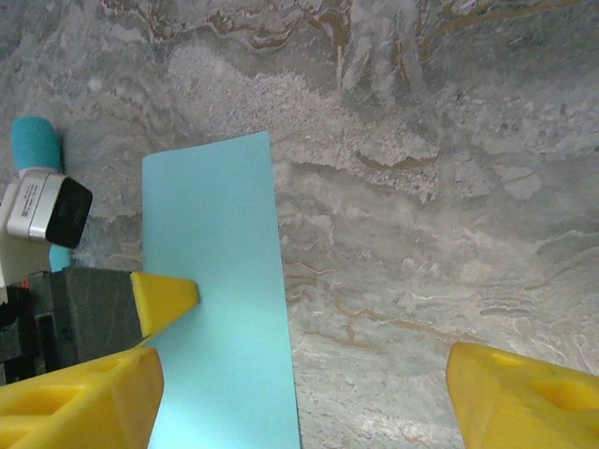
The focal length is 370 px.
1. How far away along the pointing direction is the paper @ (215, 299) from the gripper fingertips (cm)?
13.0
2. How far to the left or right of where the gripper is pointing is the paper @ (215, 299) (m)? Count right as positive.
-0.057
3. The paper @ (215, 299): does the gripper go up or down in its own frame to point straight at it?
down
